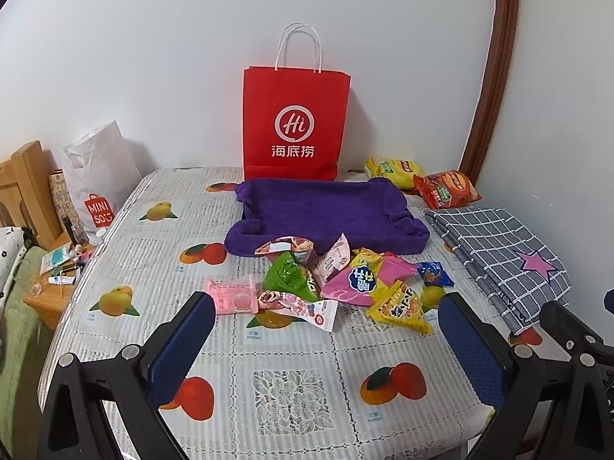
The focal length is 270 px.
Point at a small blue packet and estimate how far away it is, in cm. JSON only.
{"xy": [434, 273], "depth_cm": 41.4}
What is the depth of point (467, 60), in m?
0.625
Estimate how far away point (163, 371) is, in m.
0.061
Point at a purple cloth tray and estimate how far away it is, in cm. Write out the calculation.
Location: (327, 215)
Edges: (241, 218), (413, 215)
Size in the image = √((413 - 241)² + (218 - 215)²) = 172 px
Actual size ≈ 33.1 cm
Distance = focal length × actual size / size in the image = 270 × 33.1 / 172 = 52.0 cm
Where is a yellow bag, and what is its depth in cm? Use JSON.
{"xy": [399, 307], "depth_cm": 31.9}
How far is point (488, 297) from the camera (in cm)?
38.2
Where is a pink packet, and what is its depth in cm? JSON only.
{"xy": [230, 296], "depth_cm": 32.2}
